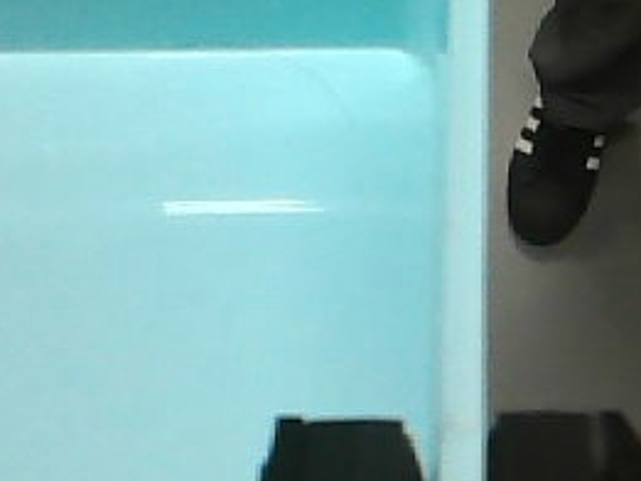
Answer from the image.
### Which one is more in the foreground, point 124,371 or point 219,42?
A) point 219,42 B) point 124,371
B

### Which one is more in the foreground, point 372,455 or the bin at 28,261?
A) the bin at 28,261 B) point 372,455
B

### Which one is more in the foreground, point 406,246 or point 598,224?
A) point 406,246 B) point 598,224
A

